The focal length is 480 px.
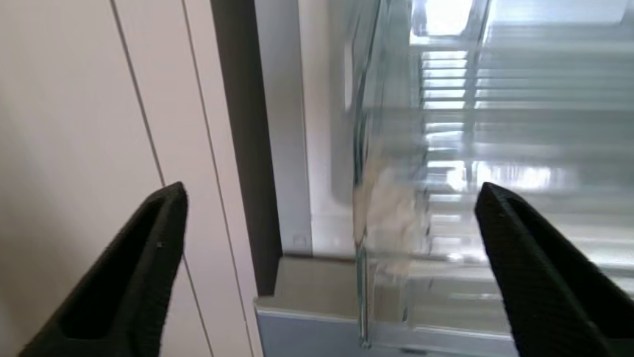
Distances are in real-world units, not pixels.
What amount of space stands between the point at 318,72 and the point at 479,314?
0.211 m

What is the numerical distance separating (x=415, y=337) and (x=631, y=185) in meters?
0.190

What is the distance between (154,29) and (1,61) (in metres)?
0.135

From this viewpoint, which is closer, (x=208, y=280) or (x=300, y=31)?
(x=300, y=31)

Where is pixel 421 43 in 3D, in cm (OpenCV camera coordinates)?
(6.9, -9.0, 32.7)

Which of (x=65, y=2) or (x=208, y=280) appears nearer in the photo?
(x=65, y=2)

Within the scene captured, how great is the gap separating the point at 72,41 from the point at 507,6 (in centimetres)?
29.8

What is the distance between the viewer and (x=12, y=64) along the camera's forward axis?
360mm

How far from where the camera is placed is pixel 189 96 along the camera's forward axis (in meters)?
0.359

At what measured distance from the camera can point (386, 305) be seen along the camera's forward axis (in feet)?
1.177

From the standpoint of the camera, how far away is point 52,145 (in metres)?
0.402

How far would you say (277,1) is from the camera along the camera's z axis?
296 millimetres

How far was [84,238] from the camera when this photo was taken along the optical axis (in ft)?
1.505

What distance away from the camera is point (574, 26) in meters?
0.309

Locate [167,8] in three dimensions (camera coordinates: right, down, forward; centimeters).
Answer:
(-10.1, -11.3, 32.1)

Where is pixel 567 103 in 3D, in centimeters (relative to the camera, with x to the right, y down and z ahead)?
(17.1, -5.1, 33.7)

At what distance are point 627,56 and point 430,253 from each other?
18.5 cm

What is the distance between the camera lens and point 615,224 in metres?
0.358

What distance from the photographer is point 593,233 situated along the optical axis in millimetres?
362

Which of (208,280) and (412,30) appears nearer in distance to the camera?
(412,30)

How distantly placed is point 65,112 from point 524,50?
345 millimetres
